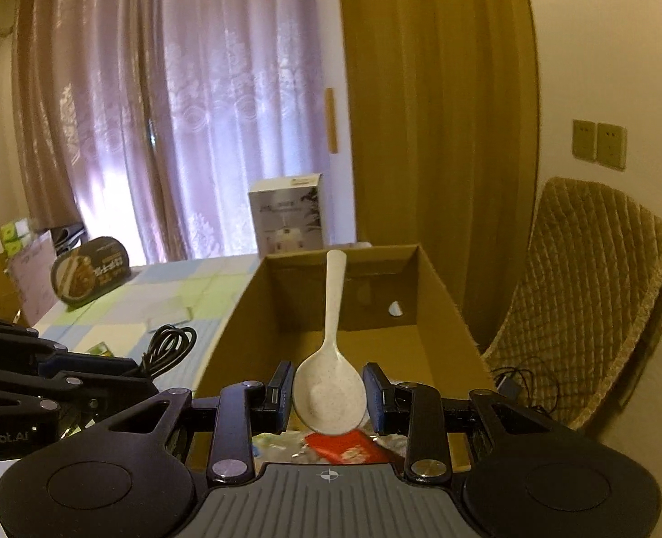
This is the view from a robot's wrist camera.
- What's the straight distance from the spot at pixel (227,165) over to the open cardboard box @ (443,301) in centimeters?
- Roughly 143.8 cm
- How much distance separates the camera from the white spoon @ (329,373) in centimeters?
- Roughly 14.5 cm
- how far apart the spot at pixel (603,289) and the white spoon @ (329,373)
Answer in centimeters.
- Roughly 62.3 cm
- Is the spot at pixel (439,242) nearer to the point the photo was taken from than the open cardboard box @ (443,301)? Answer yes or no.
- No
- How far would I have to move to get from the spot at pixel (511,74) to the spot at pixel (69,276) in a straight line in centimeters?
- Roughly 115.5 cm
